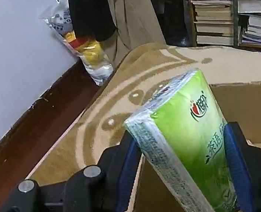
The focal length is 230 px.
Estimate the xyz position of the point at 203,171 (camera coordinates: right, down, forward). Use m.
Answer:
(0.032, 0.031, 0.099)

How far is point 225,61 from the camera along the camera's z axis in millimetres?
426

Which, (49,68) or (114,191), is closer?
(114,191)

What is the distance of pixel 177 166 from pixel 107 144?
0.276 meters

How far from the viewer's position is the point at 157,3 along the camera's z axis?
3.296ft

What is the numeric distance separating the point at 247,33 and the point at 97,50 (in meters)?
0.716

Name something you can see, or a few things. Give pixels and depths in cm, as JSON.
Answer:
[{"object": "green tissue pack", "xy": [183, 146], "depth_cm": 9.5}]

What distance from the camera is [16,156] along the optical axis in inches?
41.23

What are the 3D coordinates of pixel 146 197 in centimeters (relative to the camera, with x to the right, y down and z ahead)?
(0.9, 7.5, 17.7)

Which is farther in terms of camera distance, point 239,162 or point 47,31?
point 47,31

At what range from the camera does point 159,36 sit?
1.031 metres

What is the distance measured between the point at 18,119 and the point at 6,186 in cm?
33.8

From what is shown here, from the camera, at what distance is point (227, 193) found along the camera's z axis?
10.8 cm

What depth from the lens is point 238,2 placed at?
849 millimetres

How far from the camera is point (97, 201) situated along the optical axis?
74 millimetres

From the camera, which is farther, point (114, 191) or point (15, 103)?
point (15, 103)

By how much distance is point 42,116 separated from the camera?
115.5 centimetres

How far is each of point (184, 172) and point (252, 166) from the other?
0.030 m
